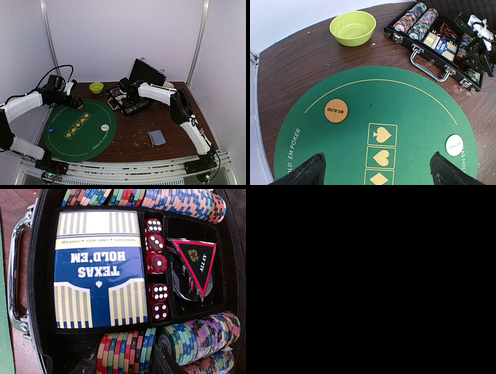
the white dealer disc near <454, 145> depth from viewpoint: 236 millimetres.
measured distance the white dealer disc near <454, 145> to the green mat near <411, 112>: 126 millimetres.
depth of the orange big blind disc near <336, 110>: 252 millimetres.
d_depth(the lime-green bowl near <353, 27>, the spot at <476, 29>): 143 millimetres.
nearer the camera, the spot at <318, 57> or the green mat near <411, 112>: The green mat near <411, 112>.
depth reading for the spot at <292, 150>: 221 millimetres.
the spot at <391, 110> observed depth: 260 millimetres.
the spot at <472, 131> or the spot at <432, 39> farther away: The spot at <432, 39>.
